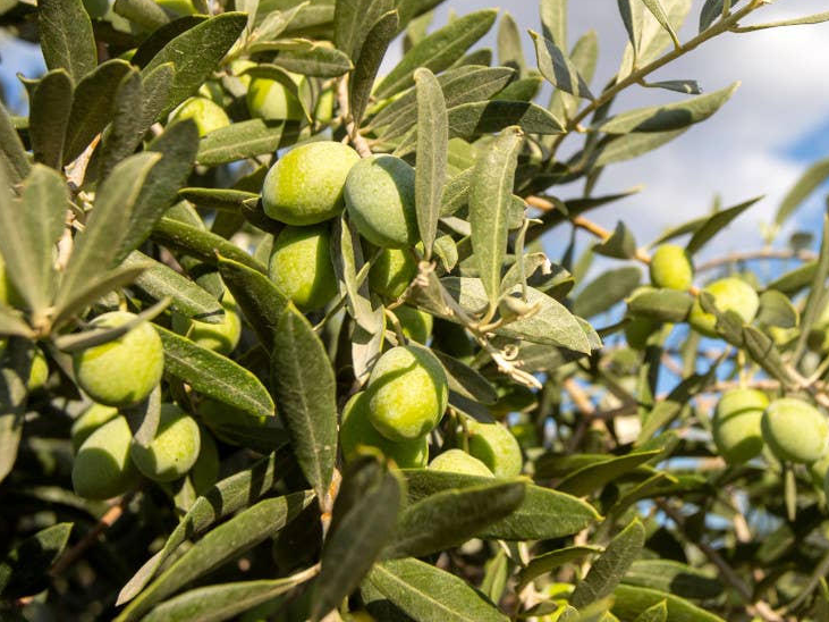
Checking the surface at (68, 28) against the surface at (113, 204), the farther from the camera turns out to be the surface at (68, 28).
Measured from the camera, the green olive near (307, 183) is 0.257 meters away.
From where the picture was taken, the surface at (298, 199) is about 0.256 meters away.
The distance from the surface at (113, 204) to the green olive near (307, 183) is 0.055 meters.
The depth at the surface at (405, 411) is 0.243 meters.
A straight line from the surface at (405, 411) to the surface at (68, 28) would be 0.109 meters long.
